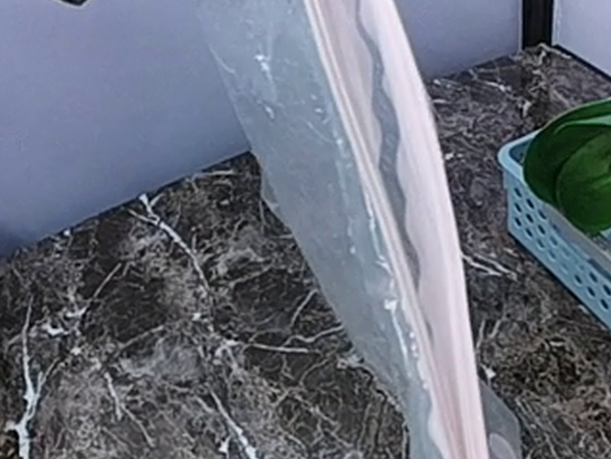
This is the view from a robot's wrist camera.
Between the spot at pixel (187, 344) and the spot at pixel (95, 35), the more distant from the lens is the spot at pixel (95, 35).
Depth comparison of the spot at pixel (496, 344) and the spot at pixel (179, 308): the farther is the spot at pixel (179, 308).
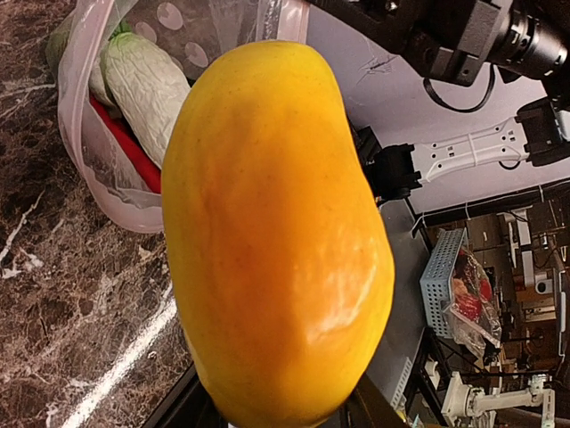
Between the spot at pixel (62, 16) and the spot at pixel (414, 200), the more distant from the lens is the spot at pixel (414, 200).
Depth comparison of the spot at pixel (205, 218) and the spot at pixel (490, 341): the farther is the spot at pixel (490, 341).
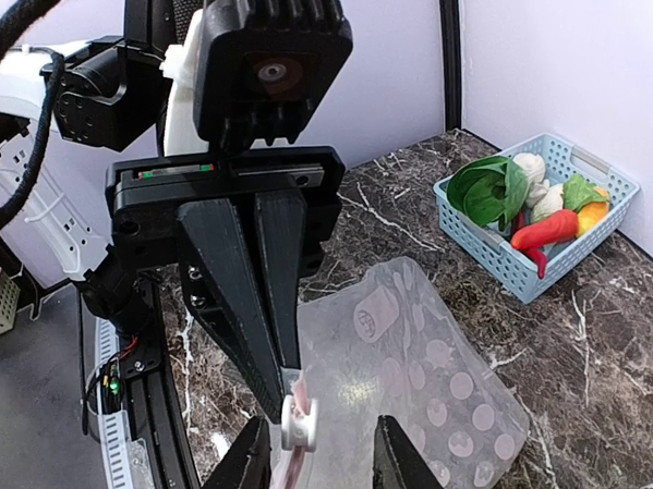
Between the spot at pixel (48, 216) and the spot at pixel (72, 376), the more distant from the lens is the spot at pixel (72, 376).
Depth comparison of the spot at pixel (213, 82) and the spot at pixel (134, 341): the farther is the spot at pixel (134, 341).
